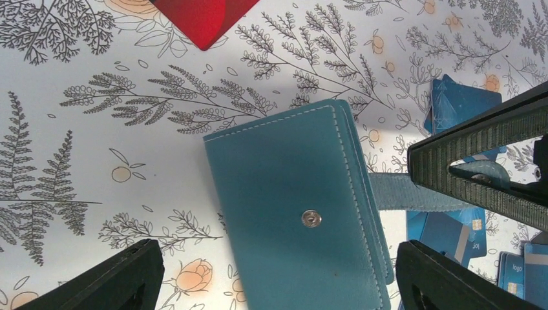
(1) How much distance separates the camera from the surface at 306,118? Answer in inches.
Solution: That's 4.8 in.
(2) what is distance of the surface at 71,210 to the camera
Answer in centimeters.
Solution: 13.1 cm, roughly.
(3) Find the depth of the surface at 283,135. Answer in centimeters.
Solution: Maybe 12.6 cm.
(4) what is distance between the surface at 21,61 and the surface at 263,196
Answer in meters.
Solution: Straight line: 0.128 m.
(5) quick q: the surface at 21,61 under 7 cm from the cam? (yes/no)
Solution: No
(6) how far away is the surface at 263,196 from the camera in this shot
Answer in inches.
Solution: The camera is 5.3 in from the surface at 263,196.
